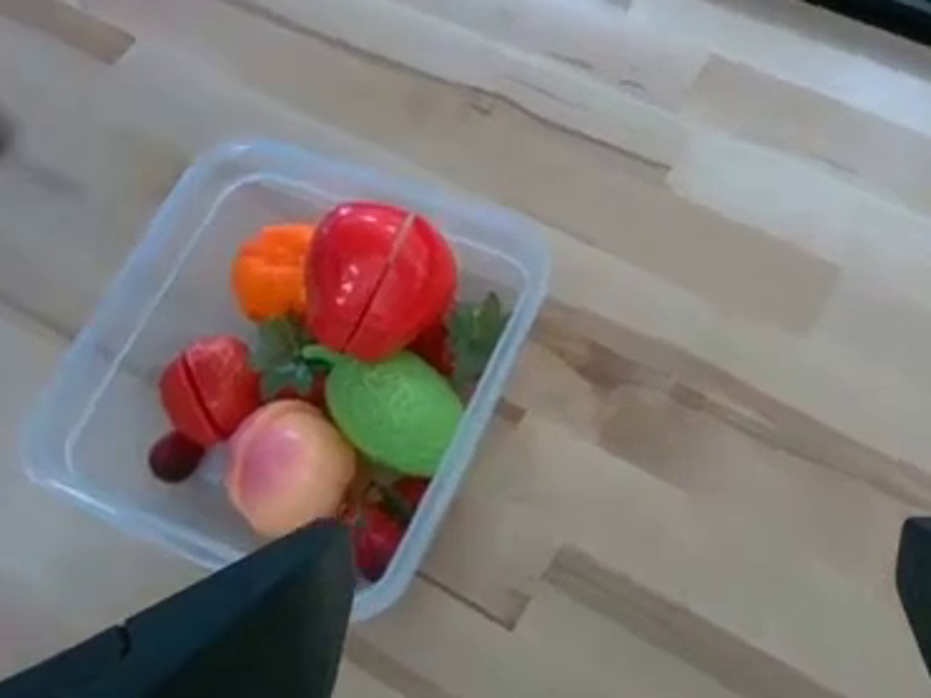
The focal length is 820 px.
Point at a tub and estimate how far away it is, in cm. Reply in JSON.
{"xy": [104, 365], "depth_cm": 33.6}
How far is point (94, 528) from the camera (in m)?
0.371
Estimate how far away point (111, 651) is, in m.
0.068
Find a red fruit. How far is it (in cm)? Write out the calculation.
Position in the image: (377, 272)
Edges: (365, 360), (395, 207)
Size in the image = sqrt((395 - 365)^2 + (360 - 207)^2) = 156 px
Physical size ≈ 6.0 cm
Depth = focal length * physical size / size in the image = 820 * 6.0 / 156 = 31.5 cm
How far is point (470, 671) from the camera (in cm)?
33.7
